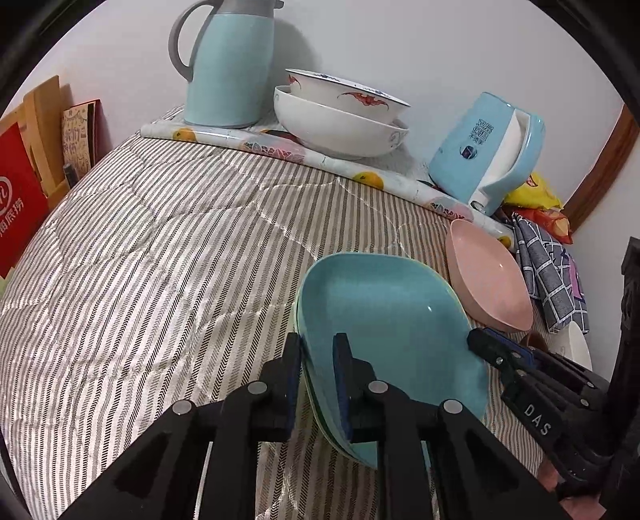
Point (321,216) sits 24 cm from the camera.
The nearer to the camera, of point (500,383) and point (509,179), is point (500,383).
Between point (180,205) and point (194,401), the one closer to the camera is point (194,401).
In this photo, of point (145,281) and point (125,162), the one closer to the camera is point (145,281).
